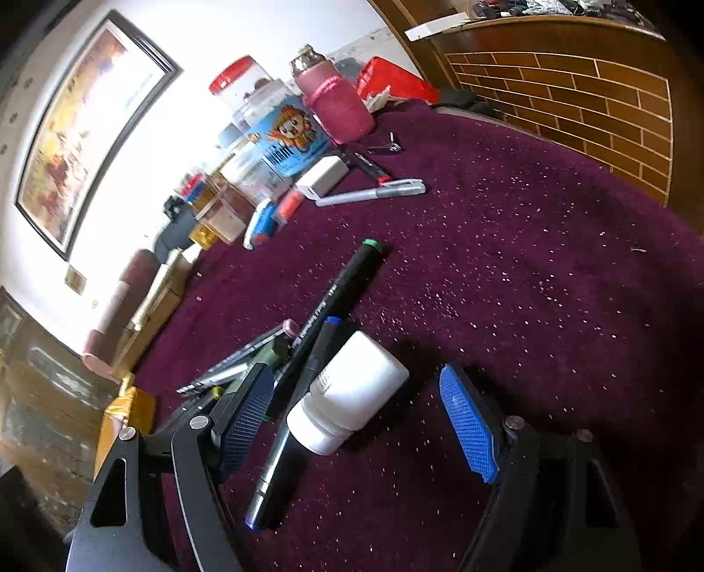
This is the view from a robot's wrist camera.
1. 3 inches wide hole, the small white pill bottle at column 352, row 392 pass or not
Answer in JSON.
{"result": true}
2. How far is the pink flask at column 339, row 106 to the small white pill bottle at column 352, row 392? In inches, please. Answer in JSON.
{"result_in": 15.2}
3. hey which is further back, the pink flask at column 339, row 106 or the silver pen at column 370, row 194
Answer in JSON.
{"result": "pink flask"}
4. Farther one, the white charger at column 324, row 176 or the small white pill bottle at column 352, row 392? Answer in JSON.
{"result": "white charger"}
